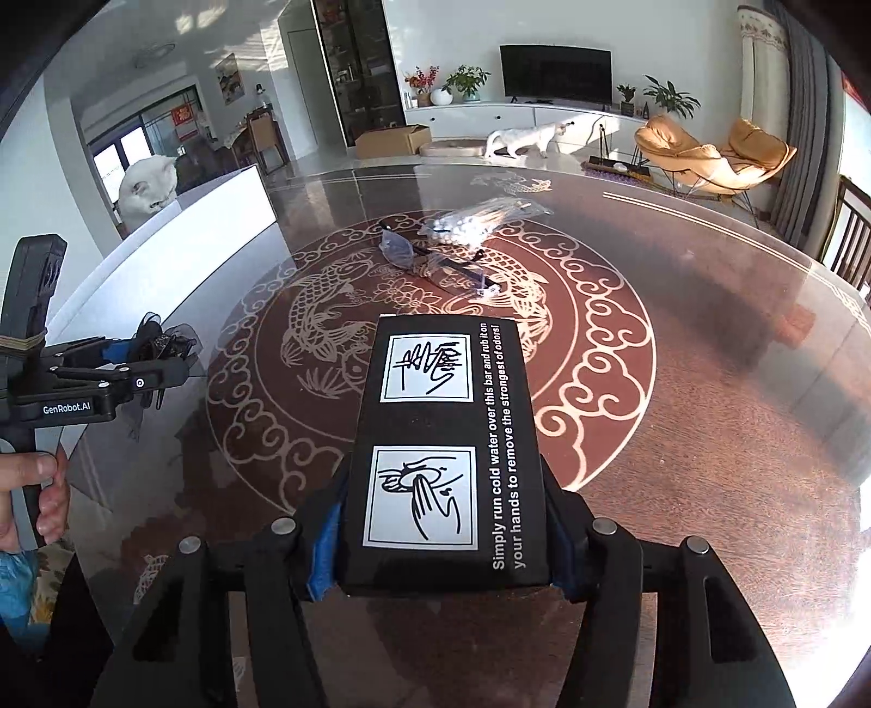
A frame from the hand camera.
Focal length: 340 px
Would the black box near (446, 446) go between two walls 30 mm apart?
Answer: no
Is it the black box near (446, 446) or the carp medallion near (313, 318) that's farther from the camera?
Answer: the carp medallion
